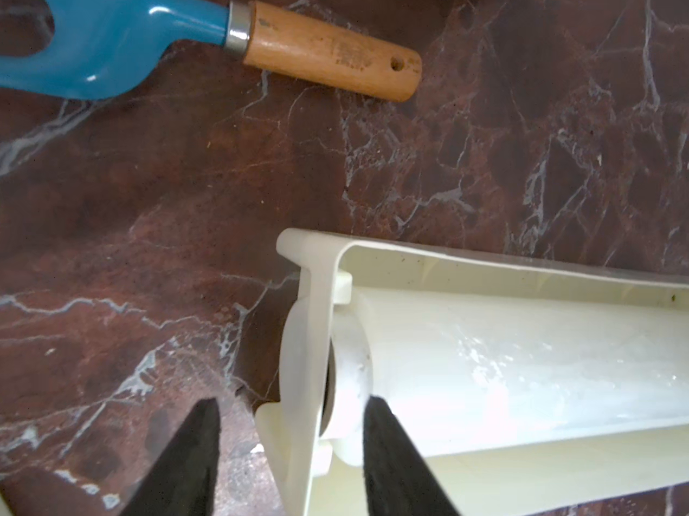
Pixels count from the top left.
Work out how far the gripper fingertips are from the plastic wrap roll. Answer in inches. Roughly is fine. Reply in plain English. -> Approximately 3 in.
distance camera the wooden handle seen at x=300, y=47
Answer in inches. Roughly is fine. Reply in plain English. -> 6 in.
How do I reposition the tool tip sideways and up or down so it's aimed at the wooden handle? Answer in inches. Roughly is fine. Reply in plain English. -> Jog 0 in right and 3 in up.
